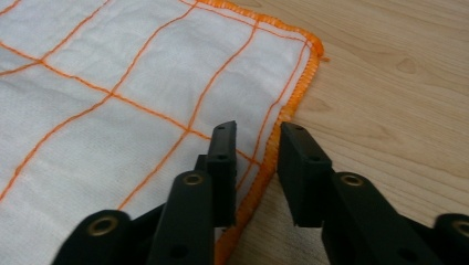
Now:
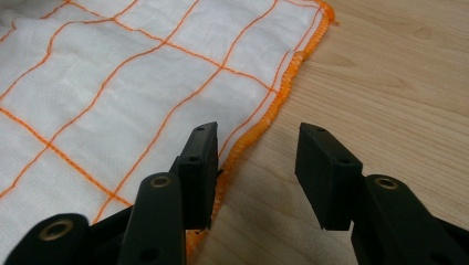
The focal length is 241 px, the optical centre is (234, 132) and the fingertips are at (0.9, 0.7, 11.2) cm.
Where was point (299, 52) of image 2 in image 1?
[286, 108]
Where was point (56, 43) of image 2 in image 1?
out of view
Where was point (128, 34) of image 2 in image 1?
[60, 86]
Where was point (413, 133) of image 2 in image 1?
[398, 202]
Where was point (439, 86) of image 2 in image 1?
[426, 136]
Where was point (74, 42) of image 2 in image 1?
out of view
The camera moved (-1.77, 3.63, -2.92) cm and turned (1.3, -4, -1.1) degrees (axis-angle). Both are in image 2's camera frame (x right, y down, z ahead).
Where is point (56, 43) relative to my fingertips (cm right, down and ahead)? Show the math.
Same point in image 1: out of view, so can't triangulate
Estimated depth ≈ 16.0 cm
Right of the camera = (x - centre x) · depth / focal length = (56 - 234) · 16.0 / 241 = -11.8 cm
Down from the camera = (y - centre y) · depth / focal length = (43 - 132) · 16.0 / 241 = -5.9 cm
Offset = (right, down, depth) - fingertips = (-11.8, -5.9, 16.0) - (0.9, 0.7, 11.2) = (-12.7, -6.6, 4.8) cm
If I closed now, would that point be between the fingertips? no
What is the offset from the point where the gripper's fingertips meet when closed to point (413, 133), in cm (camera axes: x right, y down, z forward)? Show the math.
Same point in image 1: (398, 202)
Lens distortion: small
Without the rotation = (398, 202) rotated by (-1.3, 4, 1.1) degrees = (424, 215)
Parallax in y = 215 - 133 = 82 px
Pixels from centre = 215 - 132 = 83 px
Depth = (focal length · move down - pixels from centre · move ahead) / parallax = (241 · 3.63 - 83 · (-2.92)) / 82 = (874.83 - (-242.36)) / 82 = 1117.19 / 82 = 13.6 cm
Right of the camera = (x - centre x) · depth / focal length = (413 - 234) · 13.6 / 241 = 10.1 cm
Down from the camera = (y - centre y) · depth / focal length = (133 - 132) · 13.6 / 241 = 0.1 cm
Offset = (right, down, depth) - fingertips = (10.1, 0.1, 13.6) - (0.9, 0.7, 11.2) = (9.2, -0.6, 2.4) cm
If I closed now, would that point be between the fingertips? no
